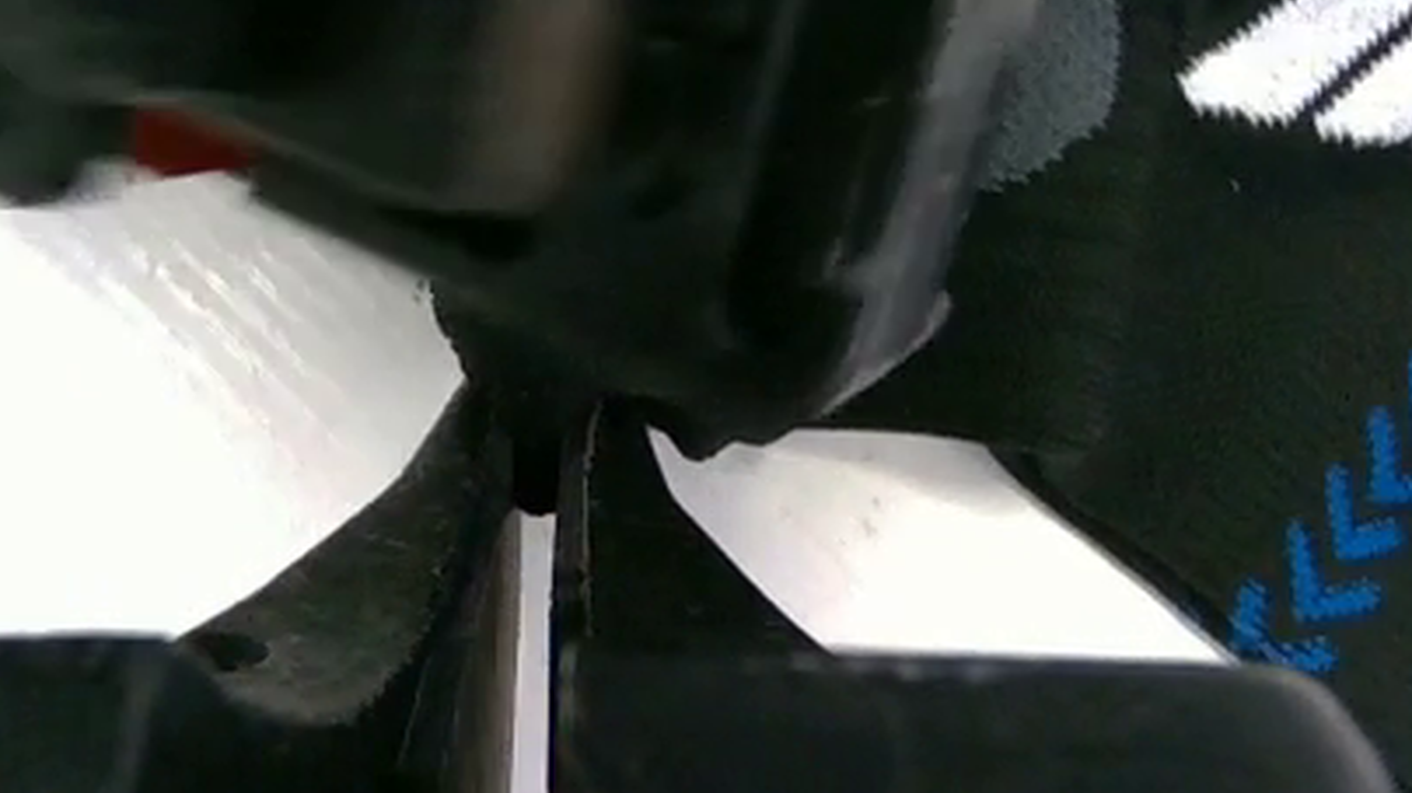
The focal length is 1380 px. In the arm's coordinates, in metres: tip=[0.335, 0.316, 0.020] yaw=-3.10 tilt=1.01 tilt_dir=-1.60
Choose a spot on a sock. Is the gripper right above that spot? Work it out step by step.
Sock: pixel (1389, 448)
Where the gripper would land: (549, 400)
Offset right in the image ≈ 0.099 m
Offset up in the image ≈ -0.005 m
Image right, in the arm's axes = (cos(yaw), sin(yaw)) = (cos(-3.10), sin(-3.10)) = (-0.999, -0.042)
Image up, in the arm's axes = (-sin(yaw), cos(yaw)) = (0.042, -0.999)
Move = offset right × image right + offset up × image up = 0.099 × (-0.999, -0.042) + (-0.005) × (0.042, -0.999) = (-0.099, 0.001) m
New position = tip + move = (0.335, 0.316) + (-0.099, 0.001) = (0.236, 0.317) m
Length of the move = √((-0.099)² + 0.001²) = 0.099 m
Lined up (within 0.02 m)? 0.099 ≥ 0.02, so no
